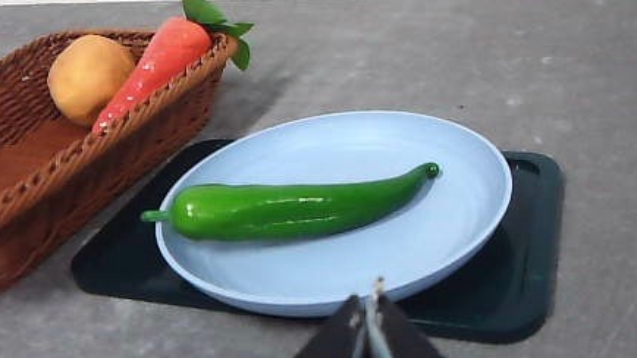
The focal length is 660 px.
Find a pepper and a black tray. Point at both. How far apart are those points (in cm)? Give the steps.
Pepper: pixel (213, 212), depth ≈ 35.0 cm
Black tray: pixel (493, 300), depth ≈ 31.7 cm
Gap in the image plane ≈ 14.8 cm
Depth gap = 35.0 − 31.7 = 3.3 cm
Distance = √(gap in the image plane² + depth gap²) = √(14.8² + 3.3²) = 15.2 cm
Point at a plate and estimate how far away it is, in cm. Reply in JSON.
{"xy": [288, 278], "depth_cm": 34.6}
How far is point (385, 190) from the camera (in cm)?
37.9
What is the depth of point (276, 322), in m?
0.332
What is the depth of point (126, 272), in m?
0.372
